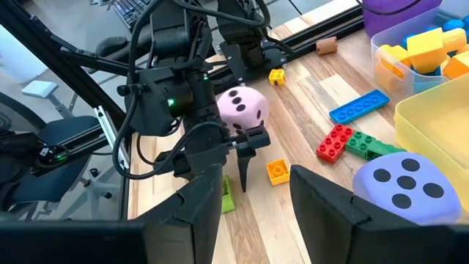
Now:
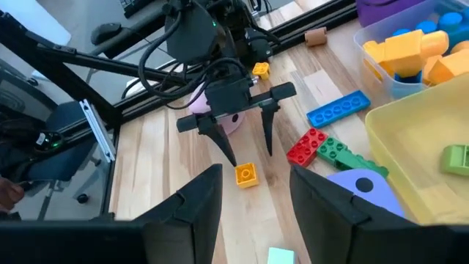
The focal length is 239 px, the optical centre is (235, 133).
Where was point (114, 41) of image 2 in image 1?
[121, 53]
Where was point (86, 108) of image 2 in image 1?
[100, 114]
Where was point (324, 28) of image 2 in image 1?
[334, 38]
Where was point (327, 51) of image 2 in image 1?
[338, 58]
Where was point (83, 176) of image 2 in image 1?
[71, 198]
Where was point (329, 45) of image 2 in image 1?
[339, 53]
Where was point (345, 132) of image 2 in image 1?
[370, 127]
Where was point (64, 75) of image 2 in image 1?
[81, 79]
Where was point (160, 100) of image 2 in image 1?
hidden
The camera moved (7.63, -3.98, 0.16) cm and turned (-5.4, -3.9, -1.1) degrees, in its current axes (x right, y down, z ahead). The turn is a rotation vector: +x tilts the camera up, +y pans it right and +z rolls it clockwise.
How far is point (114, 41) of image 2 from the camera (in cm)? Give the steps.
Same point in image 1: (121, 53)
Lens distortion: small
Corrected for the turn = (121, 53) rotated by (5.4, 3.9, 1.1) degrees = (138, 28)
Shift in x = 138 - 114 = 24 px
Pixels from centre = 138 - 235 = -97 px
Depth = (focal length * move right - pixels from centre * move ahead) / shift = (239 * 7.63 - (-97) * 0.16) / 24 = (1823.57 - (-15.52)) / 24 = 1839.09 / 24 = 76.6 cm
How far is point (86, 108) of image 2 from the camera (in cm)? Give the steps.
Same point in image 1: (100, 114)
Lens distortion: small
Corrected for the turn = (100, 114) rotated by (5.4, 3.9, 1.1) degrees = (120, 90)
Shift in x = 120 - 86 = 34 px
Pixels from centre = 120 - 235 = -115 px
Depth = (focal length * move right - pixels from centre * move ahead) / shift = (239 * 7.63 - (-115) * 0.16) / 34 = (1823.57 - (-18.4)) / 34 = 1841.97 / 34 = 54.2 cm
